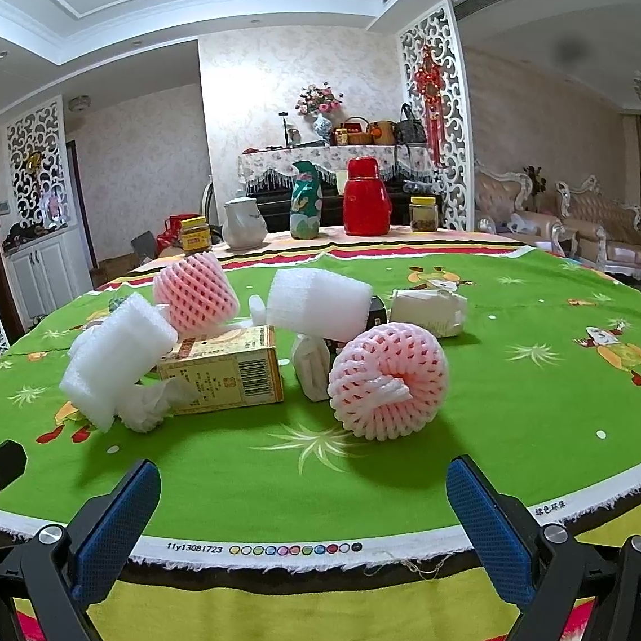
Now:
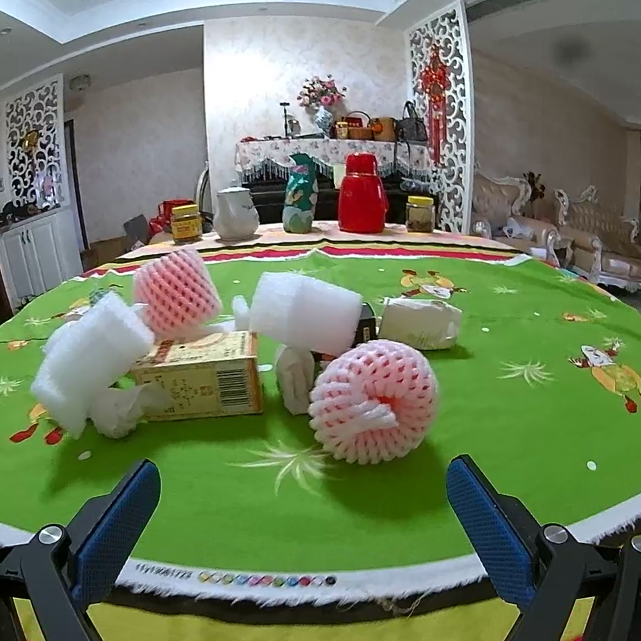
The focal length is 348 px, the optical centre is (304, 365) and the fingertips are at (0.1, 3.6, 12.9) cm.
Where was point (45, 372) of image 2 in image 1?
[73, 372]
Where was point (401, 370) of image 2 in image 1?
[411, 346]
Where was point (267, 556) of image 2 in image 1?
[295, 528]
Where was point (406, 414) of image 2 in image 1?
[419, 388]
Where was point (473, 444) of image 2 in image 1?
[485, 420]
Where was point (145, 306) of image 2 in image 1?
[166, 306]
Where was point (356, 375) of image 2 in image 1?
[370, 353]
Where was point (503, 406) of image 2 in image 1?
[511, 387]
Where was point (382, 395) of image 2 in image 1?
[395, 372]
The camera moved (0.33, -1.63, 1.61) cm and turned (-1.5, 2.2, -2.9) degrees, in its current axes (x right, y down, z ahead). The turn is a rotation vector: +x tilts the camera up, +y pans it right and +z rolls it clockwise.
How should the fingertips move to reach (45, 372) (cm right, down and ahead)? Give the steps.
Same point in image 1: (73, 372)
Lens distortion: too large to triangulate
Depth by eye ≈ 20.4 cm
Right of the camera ≈ -19.1 cm
Down from the camera ≈ 0.5 cm
Offset = (right, down, depth) - fingertips = (-19.1, 0.5, 20.4) - (0.1, 3.6, 12.9) = (-19.2, -3.1, 7.5) cm
Between the fingers? no
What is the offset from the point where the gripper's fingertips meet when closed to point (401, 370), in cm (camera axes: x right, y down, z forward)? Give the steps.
Same point in image 1: (411, 346)
Lens distortion: small
Corrected for the turn = (411, 346) rotated by (1.5, -2.2, 2.9) degrees = (398, 342)
Shift in y = 342 - 370 = -28 px
Pixels from centre = 342 - 365 = -23 px
Depth = (focal length × move down - pixels from centre × move ahead) / shift = (348 × (-1.63) - (-23) × 1.61) / (-28) = (-567.24 - (-37.03)) / (-28) = -530.21 / (-28) = 18.9 cm
Right of the camera = (x - centre x) × depth / focal length = (401 - 304) × 18.9 / 348 = 5.3 cm
Down from the camera = (y - centre y) × depth / focal length = (370 - 365) × 18.9 / 348 = 0.3 cm
Offset = (right, down, depth) - fingertips = (5.3, 0.3, 18.9) - (0.1, 3.6, 12.9) = (5.2, -3.3, 6.0) cm
Between the fingers? no
